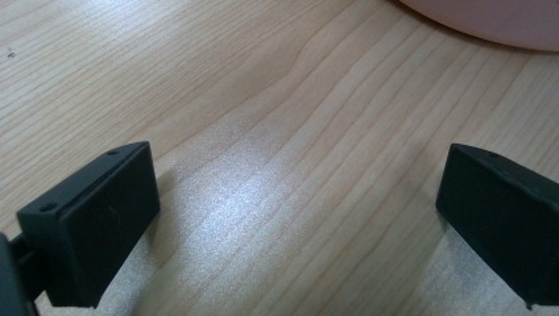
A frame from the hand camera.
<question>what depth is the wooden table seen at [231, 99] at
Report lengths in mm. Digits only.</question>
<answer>115</answer>
